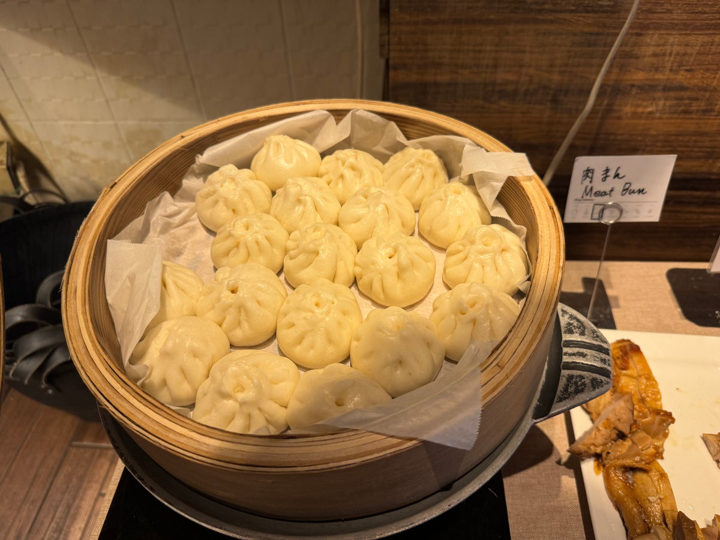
the steamed meat bun at (x=332, y=395) tip-to-tip length	6.1cm
the sign card at (x=618, y=187) overall length	9.1cm
d(the sign card at (x=618, y=187), the roasted chicken piece at (x=606, y=428))	20.8cm
